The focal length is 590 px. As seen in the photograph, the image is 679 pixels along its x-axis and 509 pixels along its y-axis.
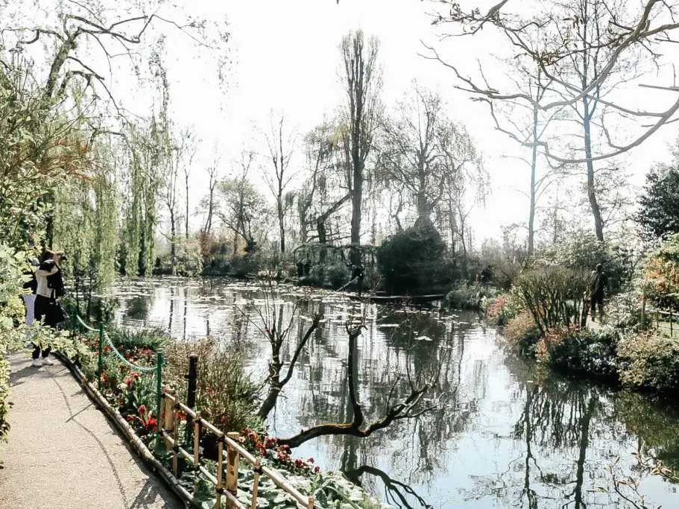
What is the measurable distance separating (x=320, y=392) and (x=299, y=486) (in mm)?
6726

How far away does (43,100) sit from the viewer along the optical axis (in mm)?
6471

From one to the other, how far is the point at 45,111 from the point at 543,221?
3395cm

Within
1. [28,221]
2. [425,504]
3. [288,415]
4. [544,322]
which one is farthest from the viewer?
[544,322]

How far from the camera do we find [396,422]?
10725mm

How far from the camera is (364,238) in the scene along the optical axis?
40.7 m

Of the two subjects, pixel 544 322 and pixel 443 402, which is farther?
pixel 544 322

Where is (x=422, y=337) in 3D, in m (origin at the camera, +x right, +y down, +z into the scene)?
(2.49, 2.51, 17.73)

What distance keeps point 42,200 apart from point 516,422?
9147mm

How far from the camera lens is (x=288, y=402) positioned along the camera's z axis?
11369 mm

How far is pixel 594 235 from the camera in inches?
951

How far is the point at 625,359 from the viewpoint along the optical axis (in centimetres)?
1421

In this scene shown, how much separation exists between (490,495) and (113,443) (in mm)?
5093

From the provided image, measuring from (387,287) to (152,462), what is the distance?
26.4m

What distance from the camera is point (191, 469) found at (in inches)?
222

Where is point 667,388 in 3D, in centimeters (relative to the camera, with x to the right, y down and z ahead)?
(695, 284, 1246)

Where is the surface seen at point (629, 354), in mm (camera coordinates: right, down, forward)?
(6688, 2303, 13565)

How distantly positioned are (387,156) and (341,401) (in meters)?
25.4

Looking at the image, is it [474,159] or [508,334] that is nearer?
[508,334]

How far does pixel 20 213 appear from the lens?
4630mm

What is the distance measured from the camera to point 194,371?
6.16 m

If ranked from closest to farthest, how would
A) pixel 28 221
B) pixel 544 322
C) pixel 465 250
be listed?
pixel 28 221 < pixel 544 322 < pixel 465 250

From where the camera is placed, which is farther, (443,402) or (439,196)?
(439,196)
